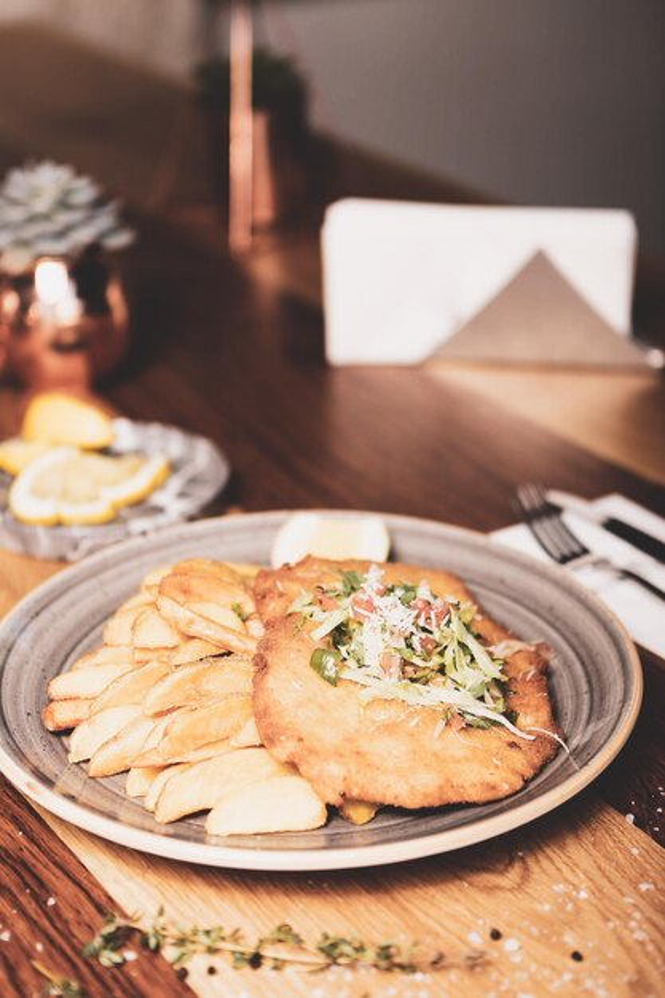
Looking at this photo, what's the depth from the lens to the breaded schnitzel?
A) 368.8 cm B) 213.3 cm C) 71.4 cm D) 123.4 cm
C)
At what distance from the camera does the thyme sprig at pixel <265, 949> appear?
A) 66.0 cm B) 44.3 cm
A)
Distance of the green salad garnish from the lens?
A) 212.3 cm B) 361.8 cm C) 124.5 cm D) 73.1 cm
D)
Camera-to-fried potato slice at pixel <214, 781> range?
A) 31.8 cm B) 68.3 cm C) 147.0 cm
B)
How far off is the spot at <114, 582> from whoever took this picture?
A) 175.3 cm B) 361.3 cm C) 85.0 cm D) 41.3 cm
C)
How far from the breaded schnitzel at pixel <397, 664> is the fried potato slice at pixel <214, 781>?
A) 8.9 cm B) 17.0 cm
A)
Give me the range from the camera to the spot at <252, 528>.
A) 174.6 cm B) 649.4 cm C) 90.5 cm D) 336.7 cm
C)
